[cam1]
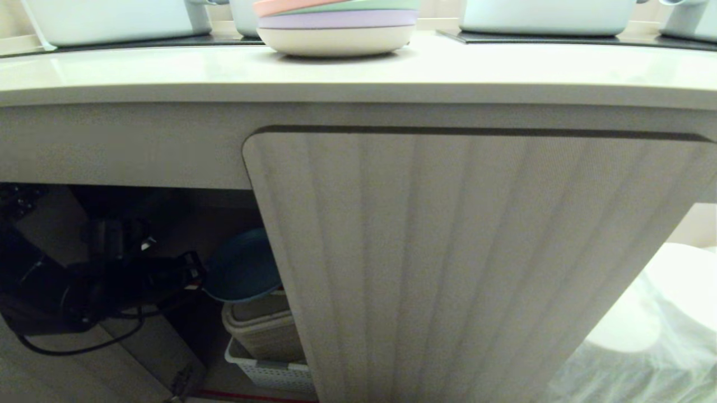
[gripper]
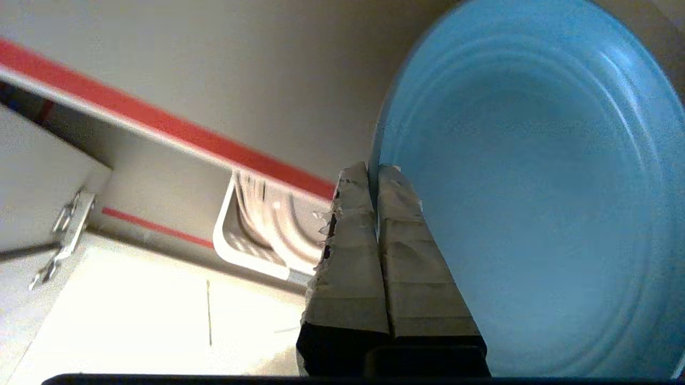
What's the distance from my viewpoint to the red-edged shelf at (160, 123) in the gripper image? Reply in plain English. The red-edged shelf at (160, 123) in the gripper image lies at roughly 134mm from the camera.
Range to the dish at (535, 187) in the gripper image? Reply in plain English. The picture puts the dish at (535, 187) in the gripper image at a depth of 182mm.
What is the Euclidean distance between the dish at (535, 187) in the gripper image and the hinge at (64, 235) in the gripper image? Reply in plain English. The distance from the dish at (535, 187) in the gripper image to the hinge at (64, 235) in the gripper image is 450mm.
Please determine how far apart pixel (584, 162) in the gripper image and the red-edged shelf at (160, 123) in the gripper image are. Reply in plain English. Measured point to point, pixel (584, 162) in the gripper image and the red-edged shelf at (160, 123) in the gripper image are 212mm apart.
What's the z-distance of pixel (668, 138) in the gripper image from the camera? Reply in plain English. Judging by eye, pixel (668, 138) in the gripper image is 181mm from the camera.
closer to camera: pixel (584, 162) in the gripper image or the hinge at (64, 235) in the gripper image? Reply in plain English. Looking at pixel (584, 162) in the gripper image and the hinge at (64, 235) in the gripper image, what sits nearer the lens is pixel (584, 162) in the gripper image.
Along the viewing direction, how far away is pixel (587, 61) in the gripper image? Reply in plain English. Pixel (587, 61) in the gripper image lies at roughly 176mm from the camera.
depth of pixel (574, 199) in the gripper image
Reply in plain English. Pixel (574, 199) in the gripper image sits 188mm from the camera.
